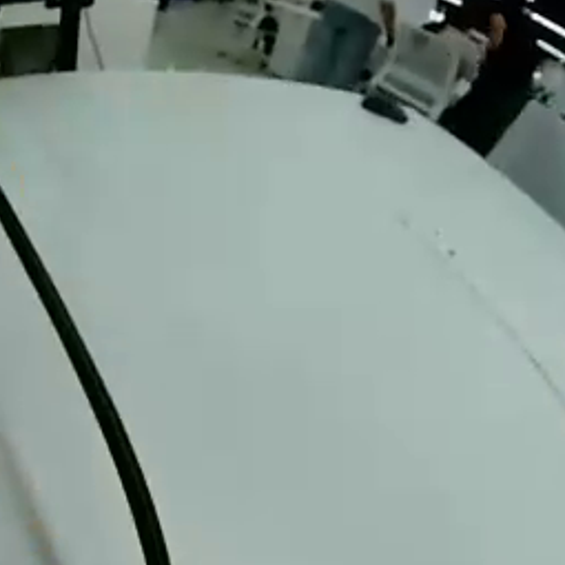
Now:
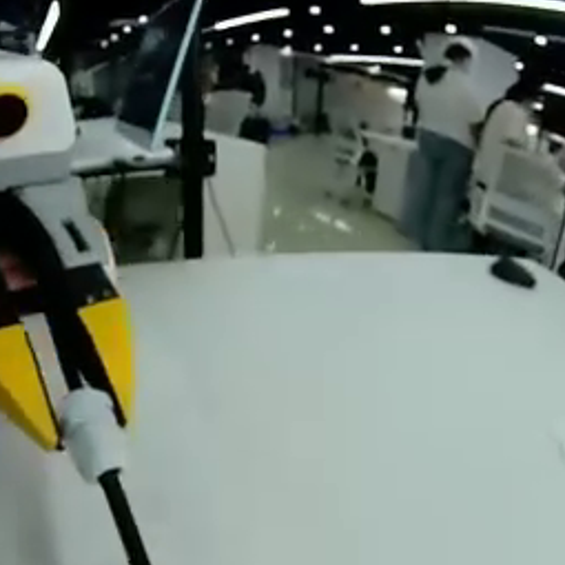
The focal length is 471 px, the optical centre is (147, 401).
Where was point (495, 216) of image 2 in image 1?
[389, 83]
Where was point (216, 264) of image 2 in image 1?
[89, 76]
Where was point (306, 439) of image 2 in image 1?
[153, 187]
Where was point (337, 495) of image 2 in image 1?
[178, 222]
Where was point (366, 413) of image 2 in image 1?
[212, 175]
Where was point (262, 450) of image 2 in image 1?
[111, 192]
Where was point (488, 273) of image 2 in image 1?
[360, 106]
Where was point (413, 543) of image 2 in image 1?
[249, 260]
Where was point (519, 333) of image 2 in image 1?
[383, 151]
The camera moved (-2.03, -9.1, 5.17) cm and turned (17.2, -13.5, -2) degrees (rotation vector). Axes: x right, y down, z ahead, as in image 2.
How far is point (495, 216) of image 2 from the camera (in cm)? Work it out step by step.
In image 1: (389, 83)
Lens distortion: too large to triangulate
Depth ≈ 203.5 cm
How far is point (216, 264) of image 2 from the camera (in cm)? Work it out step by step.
In image 1: (89, 76)
Lens distortion: too large to triangulate
Depth ≈ 60.7 cm
